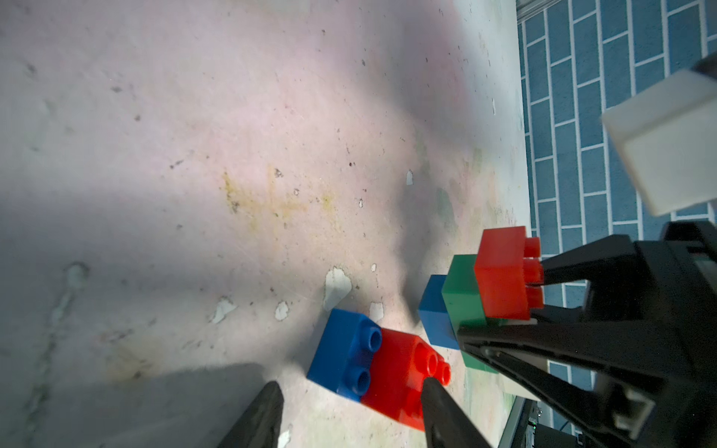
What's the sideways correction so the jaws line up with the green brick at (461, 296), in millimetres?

Right by 59 mm

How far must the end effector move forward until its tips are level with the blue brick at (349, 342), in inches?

0.4 in

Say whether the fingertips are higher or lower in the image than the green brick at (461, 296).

Lower

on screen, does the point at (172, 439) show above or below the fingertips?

Below

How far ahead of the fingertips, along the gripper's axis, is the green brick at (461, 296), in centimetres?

4.4 cm

